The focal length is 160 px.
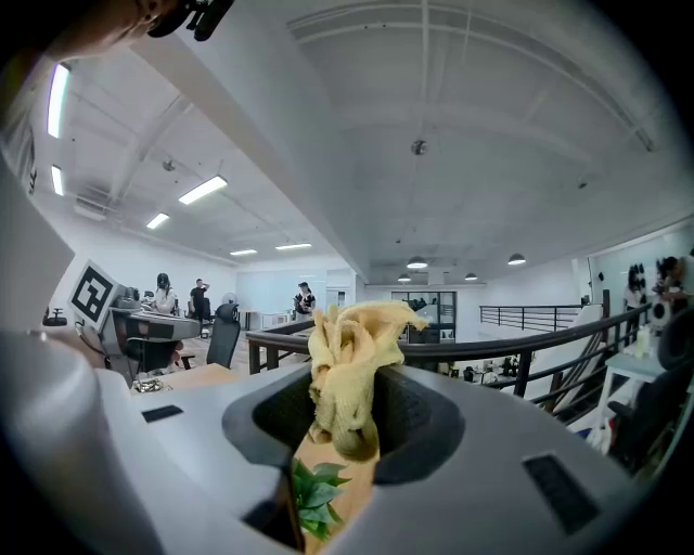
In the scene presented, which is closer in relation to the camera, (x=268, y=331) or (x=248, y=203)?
(x=268, y=331)

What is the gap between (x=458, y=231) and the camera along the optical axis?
432.8 centimetres

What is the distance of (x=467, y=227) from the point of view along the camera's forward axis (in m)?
4.02

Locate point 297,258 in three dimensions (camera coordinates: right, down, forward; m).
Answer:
(-1.781, -0.846, 5.810)

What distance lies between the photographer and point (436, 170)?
2378 millimetres

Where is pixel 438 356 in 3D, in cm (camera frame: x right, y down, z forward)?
(41.8, 33.8, 65.1)

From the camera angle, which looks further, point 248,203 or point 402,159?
point 248,203

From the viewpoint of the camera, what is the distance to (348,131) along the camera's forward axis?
5.968 ft

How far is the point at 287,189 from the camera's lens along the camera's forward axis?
1253 millimetres

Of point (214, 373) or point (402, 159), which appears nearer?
point (214, 373)

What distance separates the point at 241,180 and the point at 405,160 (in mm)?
3149

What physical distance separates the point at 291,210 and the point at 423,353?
14.604ft

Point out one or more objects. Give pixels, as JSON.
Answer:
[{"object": "cloth", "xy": [351, 357]}]

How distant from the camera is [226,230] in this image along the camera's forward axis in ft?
15.70

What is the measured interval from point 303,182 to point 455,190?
3.22 metres

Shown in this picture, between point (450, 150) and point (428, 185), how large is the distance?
35.80 inches

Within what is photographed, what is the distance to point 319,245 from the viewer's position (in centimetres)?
568.1

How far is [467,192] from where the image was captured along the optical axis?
2.74 meters
